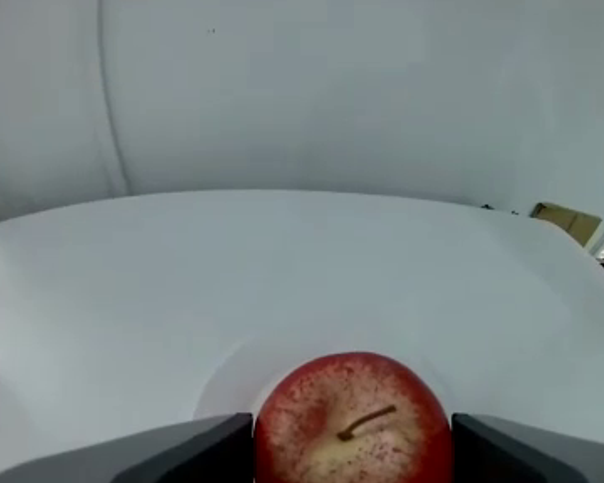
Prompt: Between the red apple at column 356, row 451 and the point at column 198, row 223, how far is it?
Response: distance from the point at column 198, row 223 to the red apple at column 356, row 451 is roughly 26.5 cm

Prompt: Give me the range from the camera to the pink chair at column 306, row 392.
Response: No pink chair in view, so I can't say.

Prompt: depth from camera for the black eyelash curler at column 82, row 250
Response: I can't tell, because I don't see any black eyelash curler.

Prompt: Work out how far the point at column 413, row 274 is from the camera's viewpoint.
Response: Seen from the camera, the point at column 413, row 274 lies at a depth of 22.7 cm.

